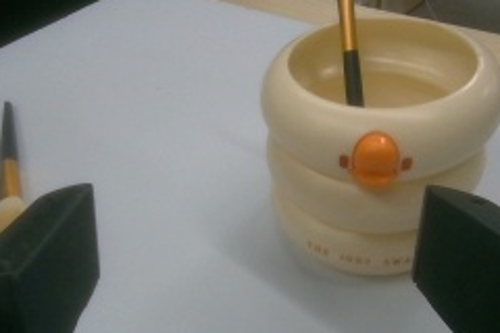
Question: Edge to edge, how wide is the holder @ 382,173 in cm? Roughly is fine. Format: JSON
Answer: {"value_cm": 10}

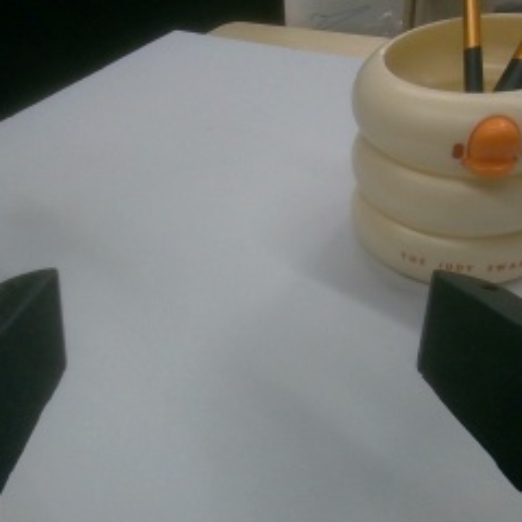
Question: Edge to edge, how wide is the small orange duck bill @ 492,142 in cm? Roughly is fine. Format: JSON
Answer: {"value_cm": 2}

